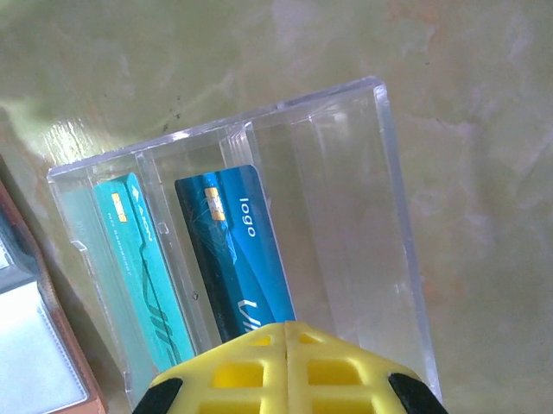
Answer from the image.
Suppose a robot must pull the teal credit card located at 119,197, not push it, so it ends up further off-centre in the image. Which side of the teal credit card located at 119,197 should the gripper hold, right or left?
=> Left.
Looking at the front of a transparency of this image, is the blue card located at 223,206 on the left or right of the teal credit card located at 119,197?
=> Right.
